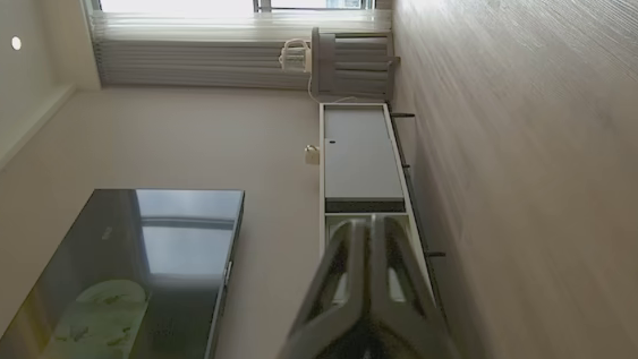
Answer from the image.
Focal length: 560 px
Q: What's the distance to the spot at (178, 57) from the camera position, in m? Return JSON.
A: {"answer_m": 3.618}
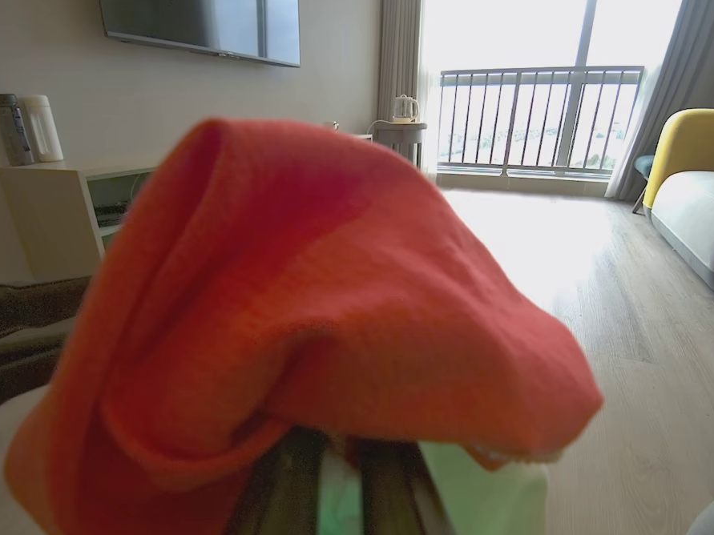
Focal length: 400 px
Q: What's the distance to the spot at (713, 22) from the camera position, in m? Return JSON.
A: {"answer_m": 2.360}
